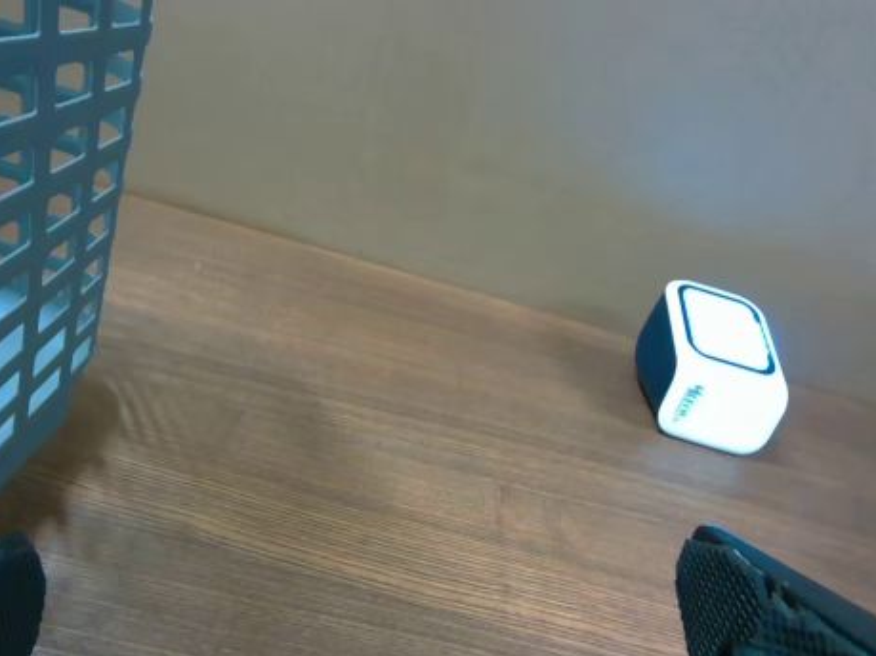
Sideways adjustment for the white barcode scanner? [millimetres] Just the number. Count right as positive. +256
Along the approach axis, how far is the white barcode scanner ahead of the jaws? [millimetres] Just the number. 328
